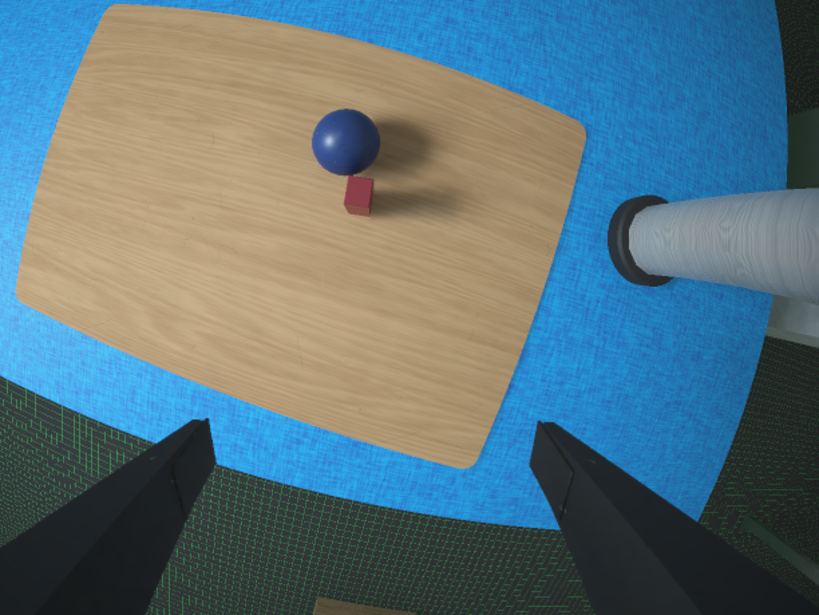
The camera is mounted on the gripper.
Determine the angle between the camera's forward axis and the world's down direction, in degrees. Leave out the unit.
8
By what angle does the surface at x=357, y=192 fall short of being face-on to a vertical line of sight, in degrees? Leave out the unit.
0
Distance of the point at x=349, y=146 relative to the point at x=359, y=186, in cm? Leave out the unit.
3.7
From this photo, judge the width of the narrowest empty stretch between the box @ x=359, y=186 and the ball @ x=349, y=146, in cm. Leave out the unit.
0.8
